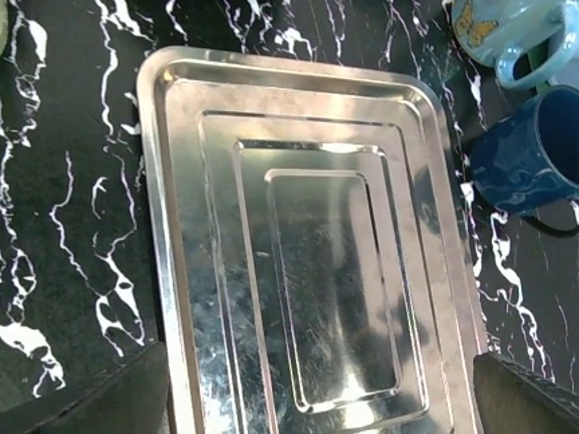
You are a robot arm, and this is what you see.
**If paint floods the photo upward from the bottom, does the dark blue mug at <538, 170> stay clear of it longer than the light blue mug at <508, 10>?**
No.

**Moving the dark blue mug at <538, 170> away from the photo's centre by pulling: which side is the puller on, left or right?**
Right.

